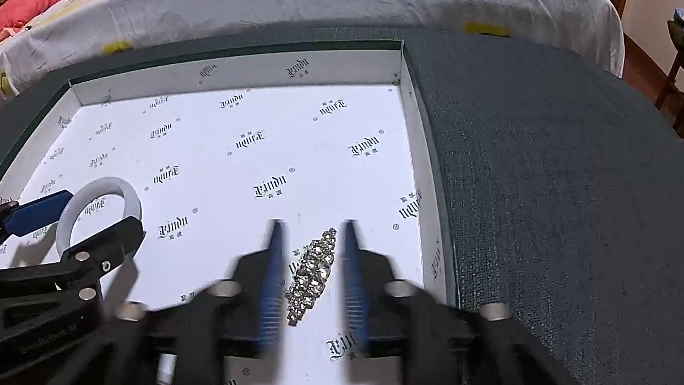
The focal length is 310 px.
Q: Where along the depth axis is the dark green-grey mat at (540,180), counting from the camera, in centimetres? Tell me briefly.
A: Looking through the camera, the dark green-grey mat at (540,180) is about 15.4 centimetres away.
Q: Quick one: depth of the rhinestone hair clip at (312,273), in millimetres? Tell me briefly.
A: The rhinestone hair clip at (312,273) sits 130 millimetres from the camera.
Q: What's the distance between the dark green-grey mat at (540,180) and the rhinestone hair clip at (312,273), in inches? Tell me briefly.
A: Straight-line distance, the dark green-grey mat at (540,180) to the rhinestone hair clip at (312,273): 5.8 inches.
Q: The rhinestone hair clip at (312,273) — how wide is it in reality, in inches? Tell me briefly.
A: The rhinestone hair clip at (312,273) has a width of 0.6 inches.
